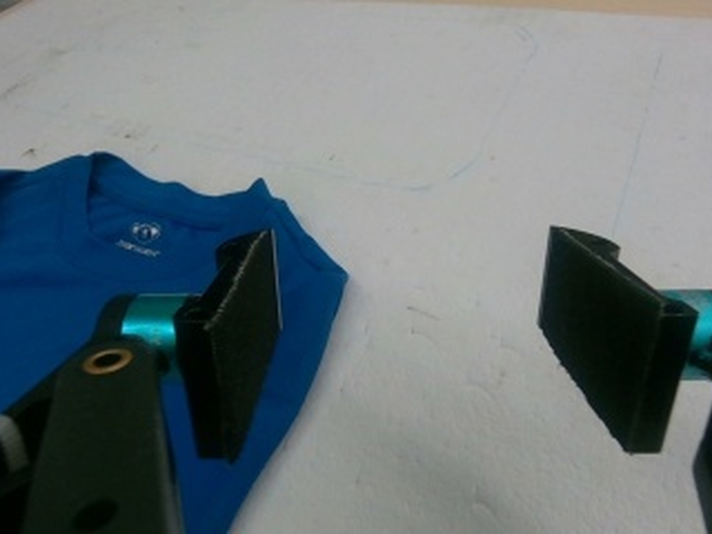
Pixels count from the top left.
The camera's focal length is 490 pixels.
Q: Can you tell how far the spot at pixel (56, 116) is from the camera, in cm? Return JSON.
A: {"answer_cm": 36.8}
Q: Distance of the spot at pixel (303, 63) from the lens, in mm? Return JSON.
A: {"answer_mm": 350}
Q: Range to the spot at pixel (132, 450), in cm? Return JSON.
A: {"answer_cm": 5.3}
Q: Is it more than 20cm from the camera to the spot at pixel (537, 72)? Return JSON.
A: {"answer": true}
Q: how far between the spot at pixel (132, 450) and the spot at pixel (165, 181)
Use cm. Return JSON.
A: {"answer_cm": 25.7}
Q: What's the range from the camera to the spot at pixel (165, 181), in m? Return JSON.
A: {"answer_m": 0.285}
